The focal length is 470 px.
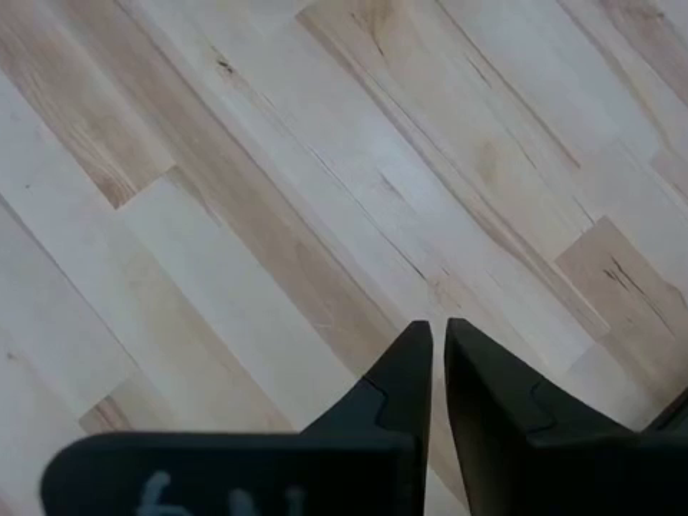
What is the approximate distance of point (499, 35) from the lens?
0.280 meters

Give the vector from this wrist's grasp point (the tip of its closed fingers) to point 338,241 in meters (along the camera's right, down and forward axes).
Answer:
(-0.024, -0.029, 0.165)

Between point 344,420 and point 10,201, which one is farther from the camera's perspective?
point 10,201

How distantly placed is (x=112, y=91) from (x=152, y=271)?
0.367ft

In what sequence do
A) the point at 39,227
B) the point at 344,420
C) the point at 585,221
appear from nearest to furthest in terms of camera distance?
1. the point at 344,420
2. the point at 585,221
3. the point at 39,227

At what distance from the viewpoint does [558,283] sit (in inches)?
10.27

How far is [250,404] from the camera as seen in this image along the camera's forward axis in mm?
265

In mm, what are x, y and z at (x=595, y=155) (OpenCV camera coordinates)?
(153, -62, 268)

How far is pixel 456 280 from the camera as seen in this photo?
10.44 inches

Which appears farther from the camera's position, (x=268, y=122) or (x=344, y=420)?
(x=268, y=122)

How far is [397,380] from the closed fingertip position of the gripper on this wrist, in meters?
0.038

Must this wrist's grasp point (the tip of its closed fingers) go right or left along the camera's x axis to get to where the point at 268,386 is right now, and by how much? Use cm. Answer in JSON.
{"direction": "left", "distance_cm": 6.4}

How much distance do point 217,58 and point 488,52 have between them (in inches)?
6.50

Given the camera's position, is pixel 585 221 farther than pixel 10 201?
No

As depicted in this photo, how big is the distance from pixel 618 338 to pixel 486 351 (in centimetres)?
22.1

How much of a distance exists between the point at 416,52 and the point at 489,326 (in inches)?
6.75

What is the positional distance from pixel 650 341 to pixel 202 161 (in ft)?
0.928

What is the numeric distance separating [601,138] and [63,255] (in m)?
0.324

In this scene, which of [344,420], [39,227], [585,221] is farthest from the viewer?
[39,227]

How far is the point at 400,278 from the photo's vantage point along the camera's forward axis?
0.877 feet

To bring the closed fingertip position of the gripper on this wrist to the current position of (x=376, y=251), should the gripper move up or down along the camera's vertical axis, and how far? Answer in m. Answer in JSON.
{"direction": "up", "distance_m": 0.023}

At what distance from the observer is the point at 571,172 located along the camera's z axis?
0.879 ft

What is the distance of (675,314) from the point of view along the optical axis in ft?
0.833

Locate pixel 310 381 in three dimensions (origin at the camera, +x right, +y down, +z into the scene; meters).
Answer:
(-0.018, 0.070, 0.264)

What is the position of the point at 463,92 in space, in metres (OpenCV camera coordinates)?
(0.073, -0.101, 0.278)

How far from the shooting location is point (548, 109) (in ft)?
0.896

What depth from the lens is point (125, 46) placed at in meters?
0.294
